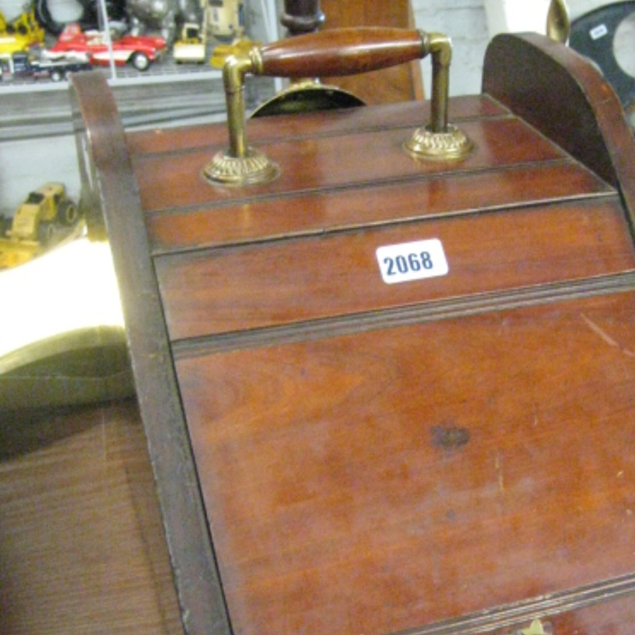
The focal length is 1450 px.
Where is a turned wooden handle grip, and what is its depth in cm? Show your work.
Location: (340, 52)
Edges: (261, 62), (427, 42)
Span in pixels = sqrt((427 - 261)^2 + (62 - 42)^2) = 167 px
Real span ≈ 11.4 cm
Depth = focal length * real span / span in pixels = 1450 * 11.4 / 167 = 99.0 cm
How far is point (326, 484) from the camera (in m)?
0.885
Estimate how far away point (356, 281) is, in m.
0.936
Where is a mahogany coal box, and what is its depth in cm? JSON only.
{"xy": [423, 408], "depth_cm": 91.0}
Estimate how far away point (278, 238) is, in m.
0.944
